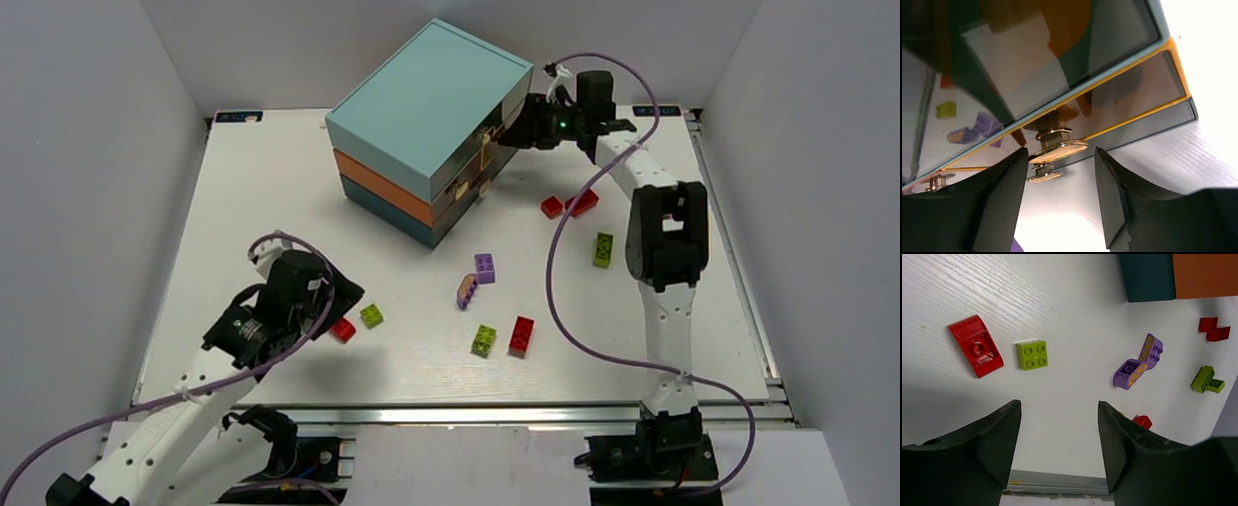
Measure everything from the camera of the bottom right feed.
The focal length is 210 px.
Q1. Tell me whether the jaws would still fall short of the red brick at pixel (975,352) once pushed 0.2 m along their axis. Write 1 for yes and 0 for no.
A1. 0

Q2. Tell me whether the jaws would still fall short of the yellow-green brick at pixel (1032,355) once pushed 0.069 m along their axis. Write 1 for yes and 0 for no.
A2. 1

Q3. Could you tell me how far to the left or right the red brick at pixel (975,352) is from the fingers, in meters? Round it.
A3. Looks like 0.09 m to the left.

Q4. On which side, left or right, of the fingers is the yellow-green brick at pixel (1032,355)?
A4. Left for the yellow-green brick at pixel (1032,355).

